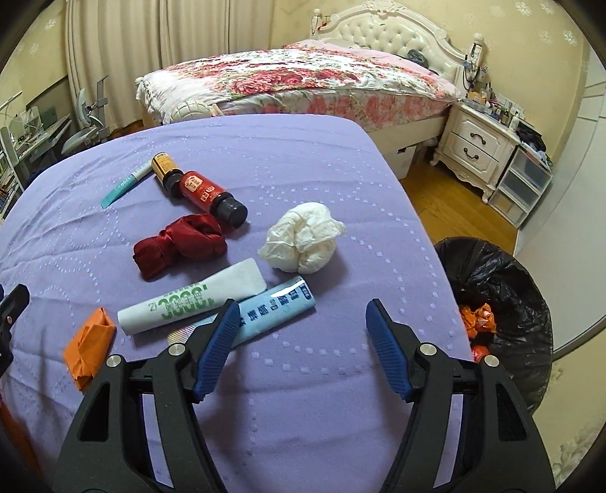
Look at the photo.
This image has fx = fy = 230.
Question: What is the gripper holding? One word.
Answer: Nothing

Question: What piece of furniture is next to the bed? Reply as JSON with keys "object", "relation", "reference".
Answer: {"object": "white nightstand", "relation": "next to", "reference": "bed"}

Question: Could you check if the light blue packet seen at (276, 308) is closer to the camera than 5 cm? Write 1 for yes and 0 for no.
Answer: 0

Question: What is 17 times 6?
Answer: 17 times 6 is 102.

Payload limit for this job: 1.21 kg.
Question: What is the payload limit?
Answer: The payload limit is 1.21 kg.

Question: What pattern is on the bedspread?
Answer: Red and pink flowers

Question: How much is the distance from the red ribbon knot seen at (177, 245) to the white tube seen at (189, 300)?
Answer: 3.3 cm

